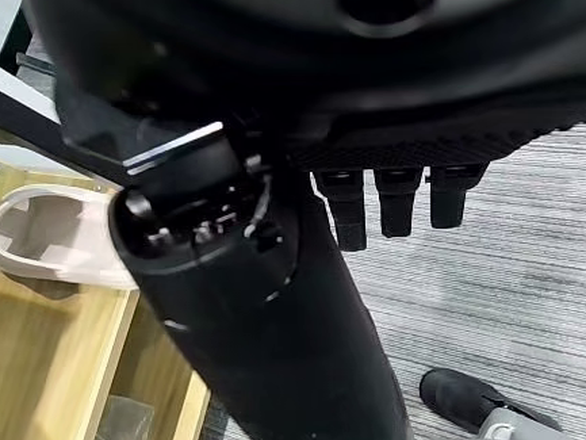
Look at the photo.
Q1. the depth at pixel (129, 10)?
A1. About 0.05 meters.

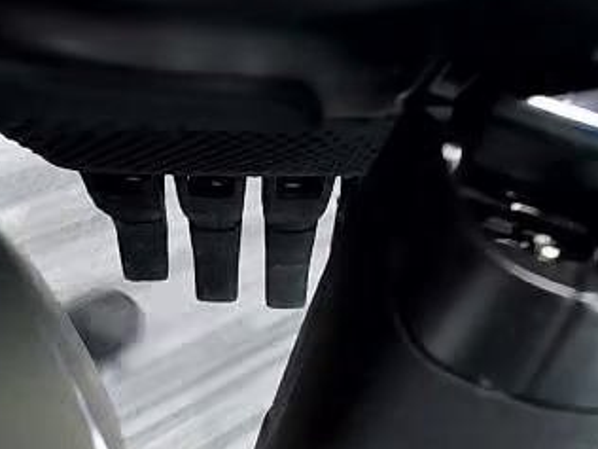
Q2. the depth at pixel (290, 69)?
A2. About 0.06 meters.

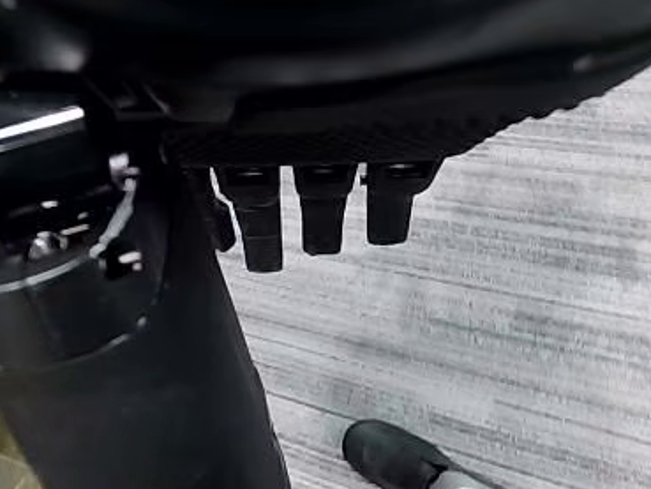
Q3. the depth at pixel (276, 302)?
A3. About 0.66 meters.

